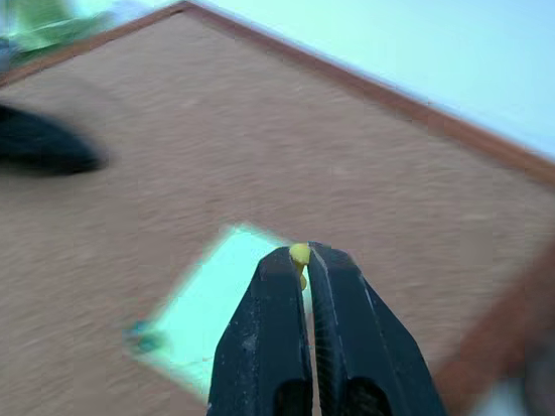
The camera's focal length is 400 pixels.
What's the straight distance from the note at 207,313 over to the tiny yellow pushpin at 300,253?
A: 130 mm
B: 80 mm
Answer: B
What's the straight distance from the surface at 193,314 over to the surface at 234,261?
A: 11 mm
B: 30 mm
C: 18 mm
Answer: B
What's the straight distance from the surface at 161,154 over to the surface at 157,344?
A: 117 mm
B: 71 mm
Answer: A
